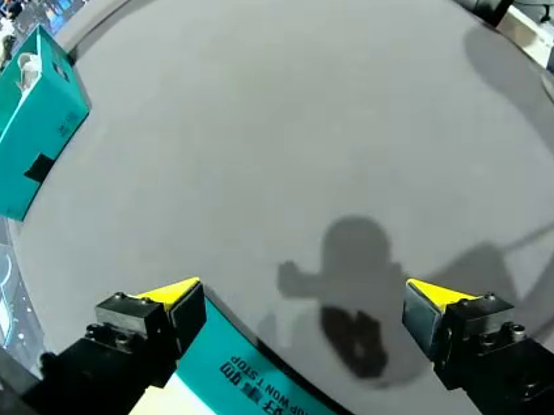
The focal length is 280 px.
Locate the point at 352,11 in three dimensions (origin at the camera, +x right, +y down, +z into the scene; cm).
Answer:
(11.2, -31.5, 35.1)

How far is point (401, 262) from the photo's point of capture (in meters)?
0.27

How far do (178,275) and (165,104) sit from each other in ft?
0.81

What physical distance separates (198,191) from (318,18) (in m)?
0.32

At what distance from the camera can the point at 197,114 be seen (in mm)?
359

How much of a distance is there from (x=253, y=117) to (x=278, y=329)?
10.01 inches

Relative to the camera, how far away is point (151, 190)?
0.35 meters

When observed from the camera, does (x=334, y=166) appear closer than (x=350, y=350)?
No

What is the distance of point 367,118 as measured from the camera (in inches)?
12.16

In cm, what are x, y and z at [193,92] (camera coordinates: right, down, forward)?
(-12.8, -16.5, 37.1)

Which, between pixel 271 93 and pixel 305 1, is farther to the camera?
pixel 305 1

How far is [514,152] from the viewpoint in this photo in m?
0.26

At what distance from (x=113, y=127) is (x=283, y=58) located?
0.981 ft

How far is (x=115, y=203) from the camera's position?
1.174ft

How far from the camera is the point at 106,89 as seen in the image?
423 mm

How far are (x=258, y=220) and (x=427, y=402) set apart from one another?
0.967 feet

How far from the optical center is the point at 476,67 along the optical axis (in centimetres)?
29.1

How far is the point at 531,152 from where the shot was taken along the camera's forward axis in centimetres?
25.1

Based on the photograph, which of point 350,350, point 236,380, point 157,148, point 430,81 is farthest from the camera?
point 157,148

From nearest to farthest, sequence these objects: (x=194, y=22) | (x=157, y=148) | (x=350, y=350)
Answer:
(x=350, y=350) → (x=157, y=148) → (x=194, y=22)

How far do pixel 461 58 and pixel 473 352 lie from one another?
416 millimetres

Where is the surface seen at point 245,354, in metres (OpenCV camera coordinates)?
(-0.038, 0.155, 0.264)

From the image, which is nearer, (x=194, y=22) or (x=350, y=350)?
(x=350, y=350)
